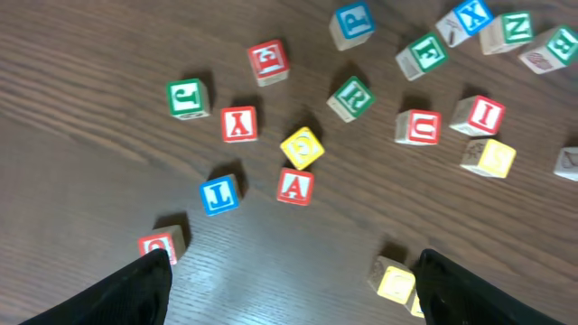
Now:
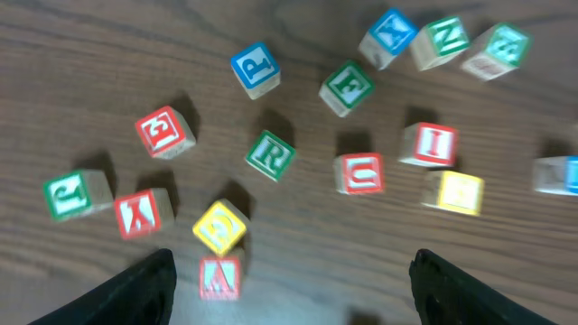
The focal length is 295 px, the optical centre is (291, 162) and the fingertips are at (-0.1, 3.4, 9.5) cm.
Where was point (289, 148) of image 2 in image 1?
[370, 95]
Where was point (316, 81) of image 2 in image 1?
[396, 46]
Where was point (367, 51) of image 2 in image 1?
[443, 28]
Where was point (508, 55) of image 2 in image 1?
[563, 54]
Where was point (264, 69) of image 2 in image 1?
[362, 24]
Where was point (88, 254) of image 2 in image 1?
[182, 152]
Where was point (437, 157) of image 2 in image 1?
[485, 126]
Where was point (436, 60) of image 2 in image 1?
[501, 46]
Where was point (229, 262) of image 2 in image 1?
[306, 176]
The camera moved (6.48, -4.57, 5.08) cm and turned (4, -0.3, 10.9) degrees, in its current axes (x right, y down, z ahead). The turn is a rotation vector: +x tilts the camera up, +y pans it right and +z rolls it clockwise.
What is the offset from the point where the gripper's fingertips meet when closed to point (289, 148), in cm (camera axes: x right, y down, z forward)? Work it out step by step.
In image 1: (370, 95)
Lens distortion: small
Corrected for the turn = (370, 95) rotated by (-4, 0.3, -10.9) degrees = (358, 103)
Shift in x = 358 - 289 = 69 px
Pixels from centre = 358 - 291 = 67 px
Depth = (focal length * move right - pixels from centre * move ahead) / shift = (295 * 6.48 - 67 * 5.08) / 69 = (1911.6 - 340.36) / 69 = 1571.24 / 69 = 22.8 cm
Right of the camera = (x - centre x) * depth / focal length = (289 - 291) * 22.8 / 295 = -0.2 cm
Down from the camera = (y - centre y) * depth / focal length = (148 - 162) * 22.8 / 295 = -1.1 cm
From the fingertips = (right, down, depth) - fingertips = (-0.2, -1.1, 22.8) - (-0.1, 3.4, 9.5) = (-0.1, -4.5, 13.3) cm
Would closing now pinch that exact spot? no
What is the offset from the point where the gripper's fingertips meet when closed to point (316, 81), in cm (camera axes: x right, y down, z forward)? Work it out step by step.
In image 1: (396, 46)
Lens distortion: small
Corrected for the turn = (396, 46) rotated by (-4, 0.3, -10.9) degrees = (374, 52)
Shift in x = 374 - 316 = 58 px
Pixels from centre = 374 - 291 = 83 px
Depth = (focal length * move right - pixels from centre * move ahead) / shift = (295 * 6.48 - 83 * 5.08) / 58 = (1911.6 - 421.64) / 58 = 1489.96 / 58 = 25.7 cm
Right of the camera = (x - centre x) * depth / focal length = (316 - 291) * 25.7 / 295 = 2.2 cm
Down from the camera = (y - centre y) * depth / focal length = (81 - 162) * 25.7 / 295 = -7.1 cm
From the fingertips = (right, down, depth) - fingertips = (2.2, -7.1, 25.7) - (-0.1, 3.4, 9.5) = (2.3, -10.5, 16.2) cm
Would closing now pinch that exact spot? no
